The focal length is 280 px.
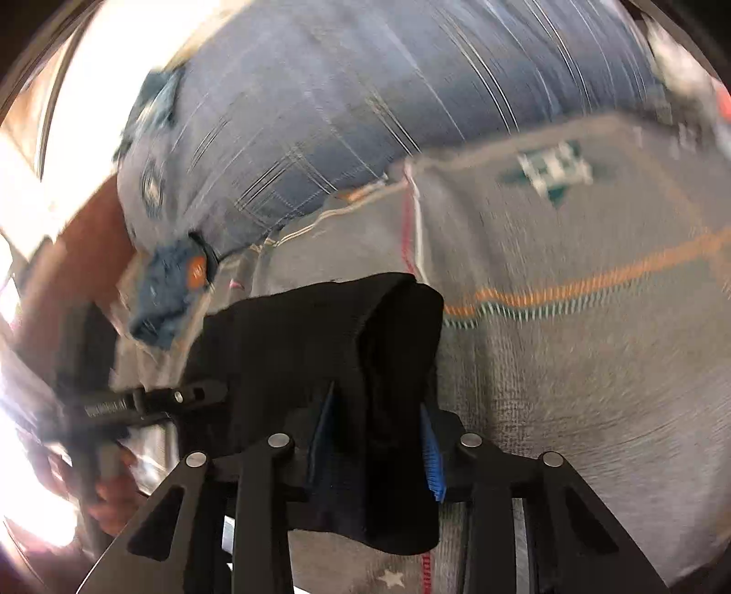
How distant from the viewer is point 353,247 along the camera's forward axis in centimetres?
27.0

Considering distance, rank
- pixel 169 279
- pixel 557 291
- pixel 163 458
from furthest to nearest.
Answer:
pixel 169 279, pixel 163 458, pixel 557 291

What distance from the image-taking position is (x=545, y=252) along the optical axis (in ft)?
0.504

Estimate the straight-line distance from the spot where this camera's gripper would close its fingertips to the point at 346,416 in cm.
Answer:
2.1

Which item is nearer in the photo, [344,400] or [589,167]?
[344,400]

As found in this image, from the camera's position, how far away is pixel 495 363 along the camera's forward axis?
0.139 m

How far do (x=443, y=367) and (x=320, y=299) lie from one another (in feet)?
0.259

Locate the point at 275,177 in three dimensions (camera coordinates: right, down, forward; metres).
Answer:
(-0.169, -0.239, 0.433)

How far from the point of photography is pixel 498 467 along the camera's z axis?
6.4 cm

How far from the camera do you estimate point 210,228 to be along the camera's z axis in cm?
53.3

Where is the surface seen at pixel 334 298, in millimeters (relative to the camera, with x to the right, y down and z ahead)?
(-20, -8, 148)

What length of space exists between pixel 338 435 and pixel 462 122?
0.407 m

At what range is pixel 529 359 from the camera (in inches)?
5.11

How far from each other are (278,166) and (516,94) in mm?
399

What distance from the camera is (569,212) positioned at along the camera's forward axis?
157mm

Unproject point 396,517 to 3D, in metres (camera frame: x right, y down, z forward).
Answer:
(0.011, 0.089, 0.098)

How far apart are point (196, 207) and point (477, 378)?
64.3 centimetres

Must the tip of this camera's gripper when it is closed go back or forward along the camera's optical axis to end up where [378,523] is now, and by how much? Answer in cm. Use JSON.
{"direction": "back", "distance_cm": 3.3}

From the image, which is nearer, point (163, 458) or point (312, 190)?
point (163, 458)

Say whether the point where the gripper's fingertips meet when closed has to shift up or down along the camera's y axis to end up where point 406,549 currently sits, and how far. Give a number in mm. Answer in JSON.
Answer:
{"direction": "down", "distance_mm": 71}

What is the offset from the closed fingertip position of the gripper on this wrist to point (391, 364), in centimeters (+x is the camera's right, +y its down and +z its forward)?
(0.8, -1.3, -0.2)

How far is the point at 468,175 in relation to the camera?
241mm

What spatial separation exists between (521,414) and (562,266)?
93 millimetres

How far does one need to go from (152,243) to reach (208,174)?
36.4 cm

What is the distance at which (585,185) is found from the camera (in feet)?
0.519

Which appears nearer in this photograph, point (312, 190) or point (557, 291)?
point (557, 291)

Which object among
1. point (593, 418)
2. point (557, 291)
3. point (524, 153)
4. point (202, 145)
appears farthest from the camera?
point (202, 145)
